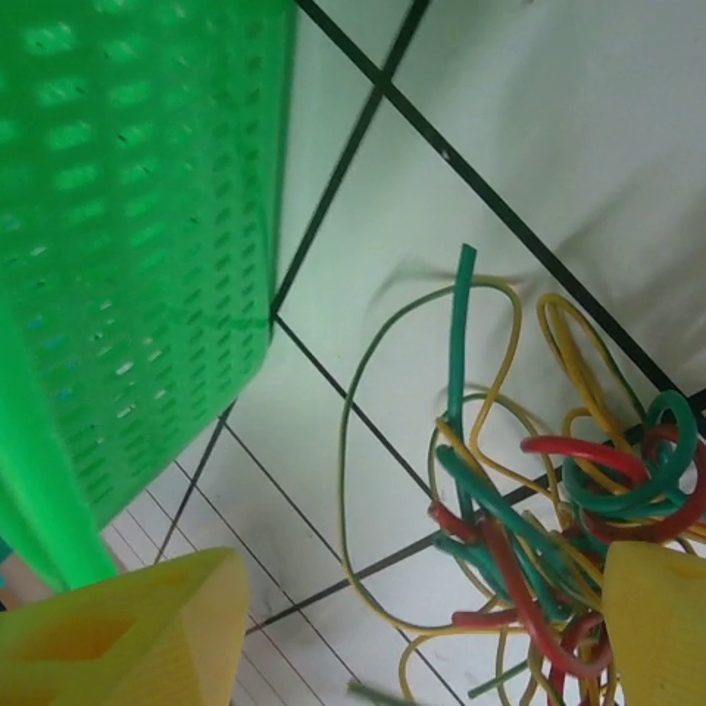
Q1. What translation of the gripper, in its own frame, lands the fingertips on the green basket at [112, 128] in meters? Number only. Use signs: + is right and up and forward.
A1. (-0.055, +0.063, +0.041)

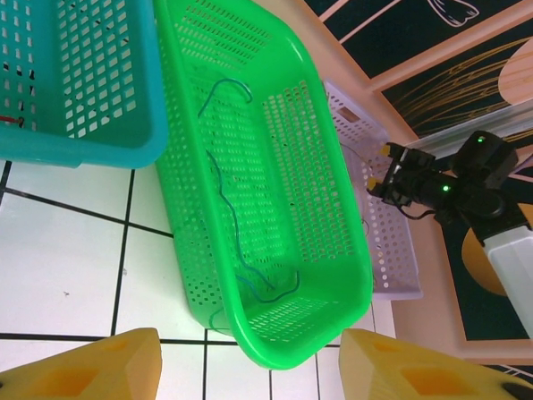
Q2. What translation of the gripper, in its own frame, lands the fingertips on the teal basket at [69, 70] in meters? Number only. Count right and up and forward as positive.
A2. (-0.147, +0.051, +0.242)

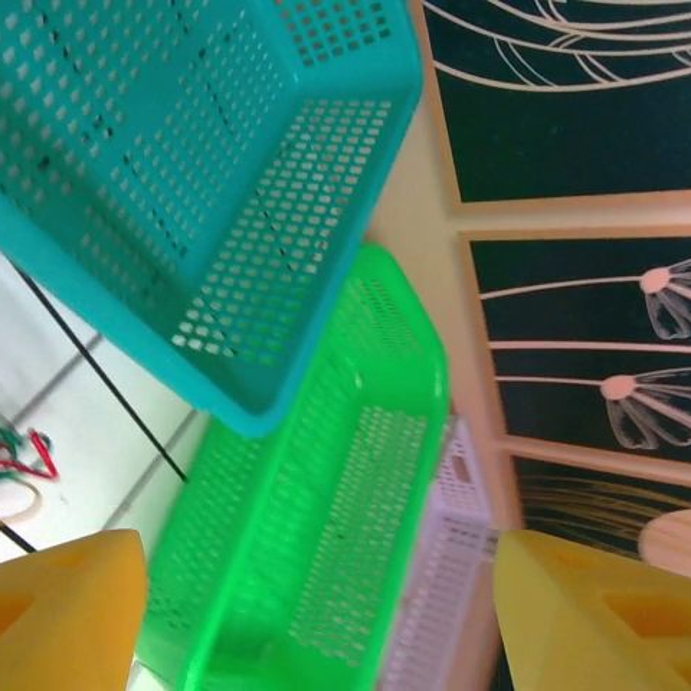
Q3. What translation of the gripper, in its own frame, lands the fingertips on the teal basket at [177, 159] in meters? Number only. Positive means right and up and forward.
A3. (-0.095, +0.015, +0.339)

